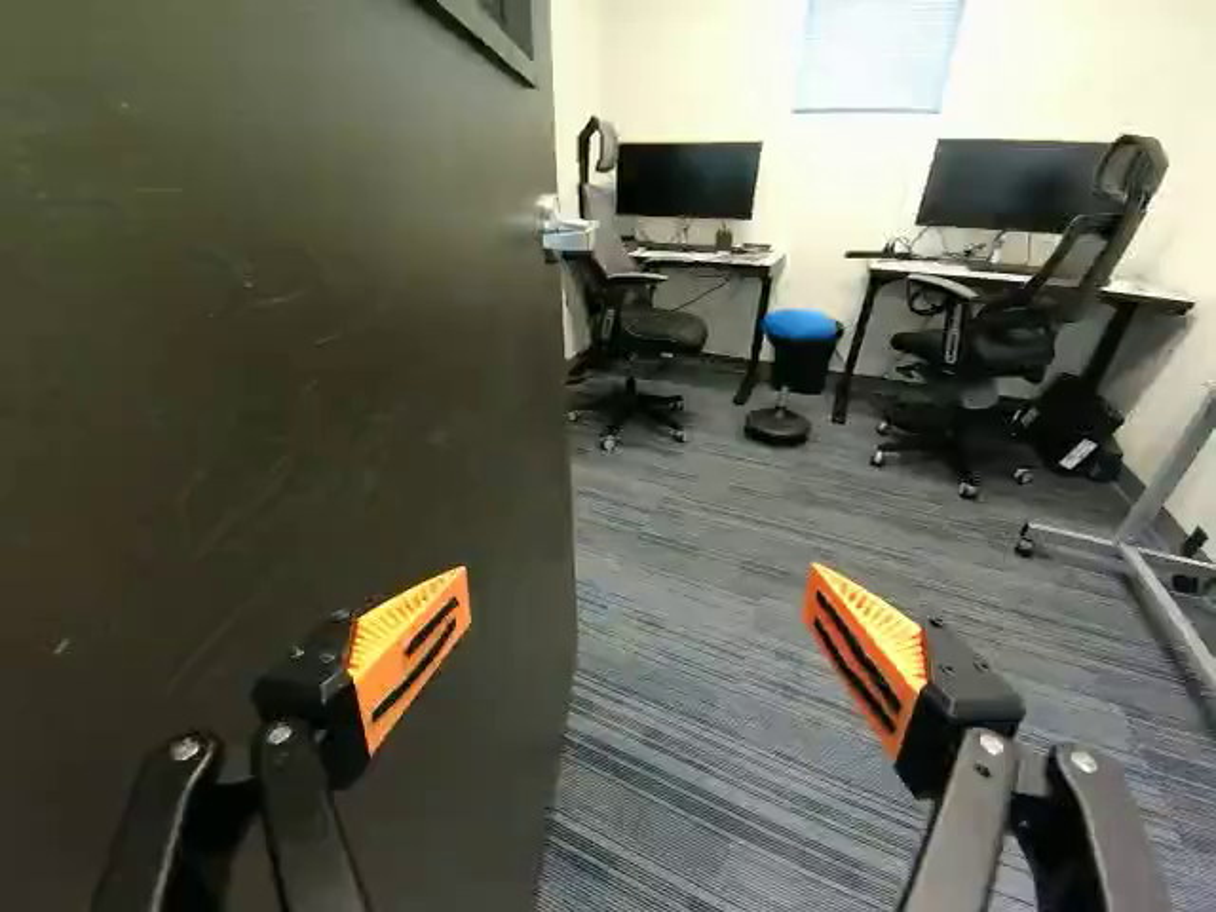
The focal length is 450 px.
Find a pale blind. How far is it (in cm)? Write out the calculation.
Position in the image: (878, 56)
Endpoints: (798, 57), (950, 57)
Size in pixels = 950 - 798 = 152 px
Physical size ≈ 69.8 cm
Depth = focal length · physical size / size in pixels = 450 · 69.8 / 152 = 206.6 cm
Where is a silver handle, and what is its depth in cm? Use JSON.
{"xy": [567, 232], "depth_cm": 60.2}
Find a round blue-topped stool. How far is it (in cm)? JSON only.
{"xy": [802, 329], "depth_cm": 192.2}
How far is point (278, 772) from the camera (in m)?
0.10
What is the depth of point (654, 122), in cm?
265.4
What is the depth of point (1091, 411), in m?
2.09
